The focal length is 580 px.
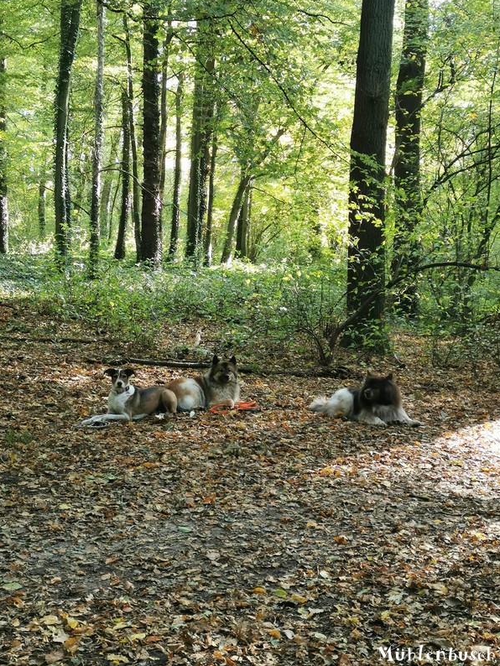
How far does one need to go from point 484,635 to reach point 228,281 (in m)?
15.4

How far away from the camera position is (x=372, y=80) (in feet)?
42.7

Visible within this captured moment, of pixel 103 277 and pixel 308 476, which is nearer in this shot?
pixel 308 476

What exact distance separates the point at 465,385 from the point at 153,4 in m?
9.02

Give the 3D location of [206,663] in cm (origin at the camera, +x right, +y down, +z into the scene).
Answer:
(-27, 205, 362)

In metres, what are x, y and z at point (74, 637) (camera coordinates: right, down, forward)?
(-1.15, 1.99, 3.81)

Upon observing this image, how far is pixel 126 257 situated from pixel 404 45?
1745 cm

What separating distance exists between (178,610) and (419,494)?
3.24m

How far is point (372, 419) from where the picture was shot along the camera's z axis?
888 cm

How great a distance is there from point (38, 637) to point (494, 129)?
1373cm

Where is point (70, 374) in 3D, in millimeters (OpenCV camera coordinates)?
(-3228, 745, 10446)

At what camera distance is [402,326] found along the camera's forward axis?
48.0ft

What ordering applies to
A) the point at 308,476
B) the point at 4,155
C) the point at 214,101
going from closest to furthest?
the point at 308,476, the point at 214,101, the point at 4,155

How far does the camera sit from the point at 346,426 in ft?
28.8

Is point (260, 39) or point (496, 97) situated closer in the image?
point (260, 39)

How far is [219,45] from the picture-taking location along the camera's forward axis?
10555mm

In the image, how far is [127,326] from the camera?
13.1 meters

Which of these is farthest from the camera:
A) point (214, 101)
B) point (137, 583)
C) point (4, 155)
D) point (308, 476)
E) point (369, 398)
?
point (4, 155)

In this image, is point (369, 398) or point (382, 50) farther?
point (382, 50)

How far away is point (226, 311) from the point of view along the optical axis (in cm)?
1595

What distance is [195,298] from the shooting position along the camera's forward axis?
16.7m

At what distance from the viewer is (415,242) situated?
11.6m

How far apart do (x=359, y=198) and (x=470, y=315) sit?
3.49m
